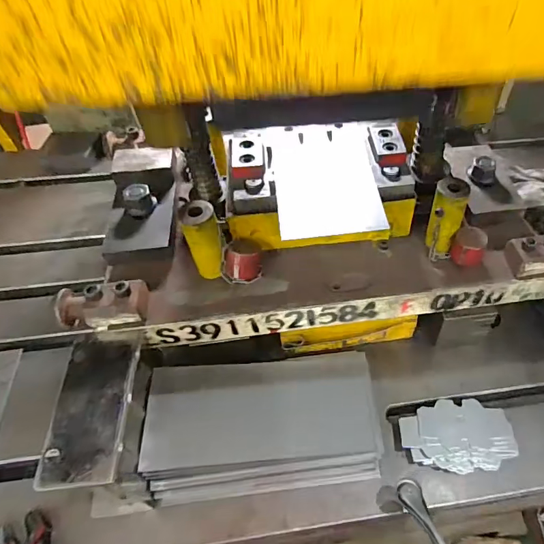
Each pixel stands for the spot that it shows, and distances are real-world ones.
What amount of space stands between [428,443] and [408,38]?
462 mm

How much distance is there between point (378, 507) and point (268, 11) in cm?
50.4

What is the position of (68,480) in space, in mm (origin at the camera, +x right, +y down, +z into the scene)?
(-179, 193, 432)

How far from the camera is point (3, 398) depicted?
2.095ft

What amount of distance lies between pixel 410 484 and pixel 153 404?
29.7cm

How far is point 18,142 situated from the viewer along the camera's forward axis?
1183 mm

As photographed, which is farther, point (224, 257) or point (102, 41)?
point (224, 257)

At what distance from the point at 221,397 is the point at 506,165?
71.1 cm

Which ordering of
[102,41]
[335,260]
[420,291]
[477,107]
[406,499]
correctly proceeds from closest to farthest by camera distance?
[102,41] < [477,107] < [406,499] < [420,291] < [335,260]

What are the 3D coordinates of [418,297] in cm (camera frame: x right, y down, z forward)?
(18.7, 3.3, 51.3)

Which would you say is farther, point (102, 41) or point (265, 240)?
point (265, 240)

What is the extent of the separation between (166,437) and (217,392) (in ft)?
0.229

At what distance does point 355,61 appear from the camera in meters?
0.178

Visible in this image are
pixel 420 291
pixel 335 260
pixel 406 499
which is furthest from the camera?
pixel 335 260

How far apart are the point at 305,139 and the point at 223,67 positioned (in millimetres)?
427

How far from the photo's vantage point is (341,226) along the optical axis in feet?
1.604

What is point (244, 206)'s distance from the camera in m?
0.524

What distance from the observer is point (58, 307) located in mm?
522

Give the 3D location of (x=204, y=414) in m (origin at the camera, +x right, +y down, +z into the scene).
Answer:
(-0.070, 0.165, 0.511)

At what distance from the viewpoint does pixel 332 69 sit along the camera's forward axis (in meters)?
0.180

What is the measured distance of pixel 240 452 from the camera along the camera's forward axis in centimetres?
50.9

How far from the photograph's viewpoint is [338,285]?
545mm

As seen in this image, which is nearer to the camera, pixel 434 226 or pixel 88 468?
pixel 88 468
